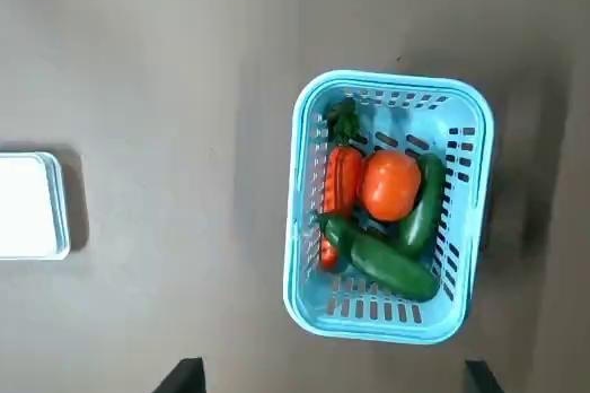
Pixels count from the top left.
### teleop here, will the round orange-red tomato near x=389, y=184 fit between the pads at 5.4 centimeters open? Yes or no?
no

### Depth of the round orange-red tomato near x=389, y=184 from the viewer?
52.0 centimeters

